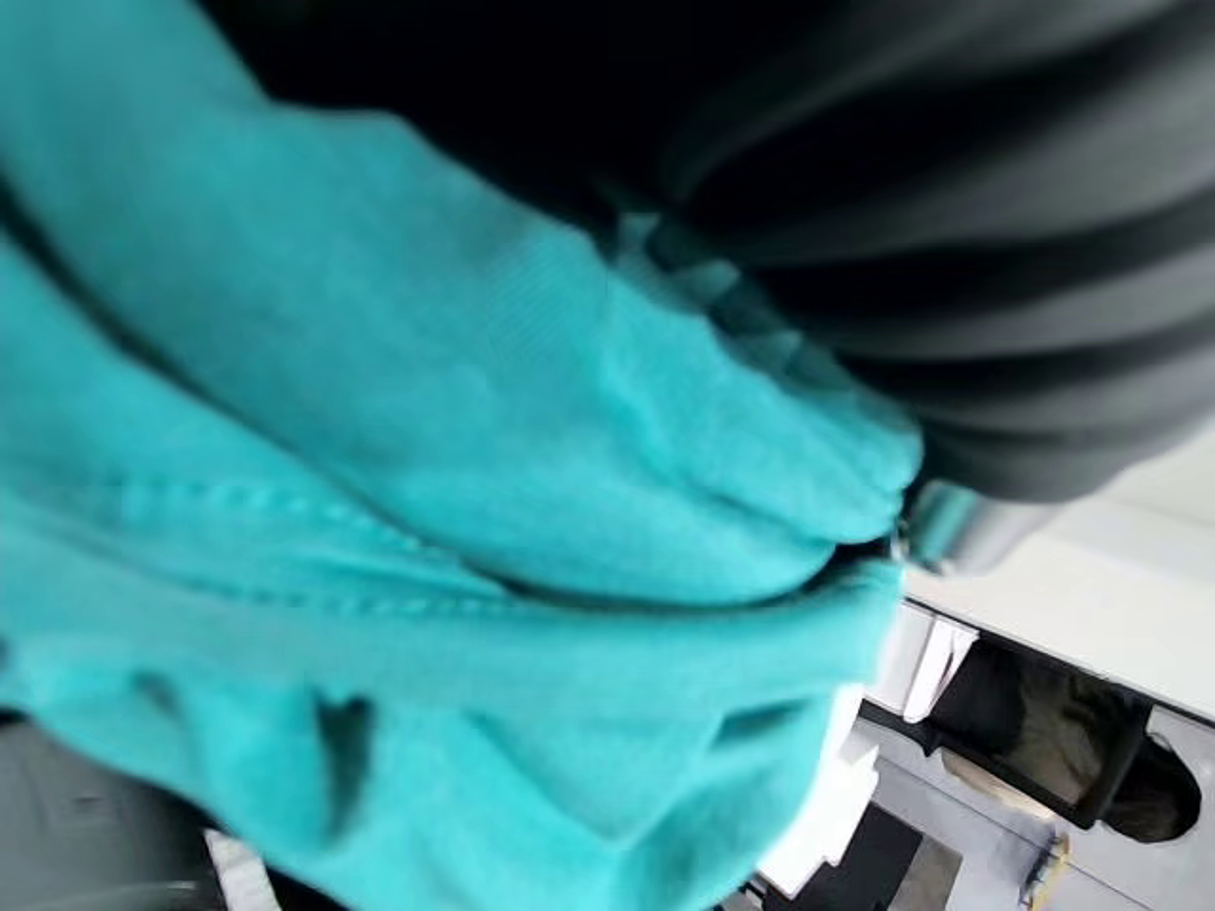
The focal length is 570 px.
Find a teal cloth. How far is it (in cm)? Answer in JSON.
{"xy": [411, 530], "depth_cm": 7.4}
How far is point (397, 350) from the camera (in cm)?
6.6
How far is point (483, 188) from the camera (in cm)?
6.6
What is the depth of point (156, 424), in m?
0.065
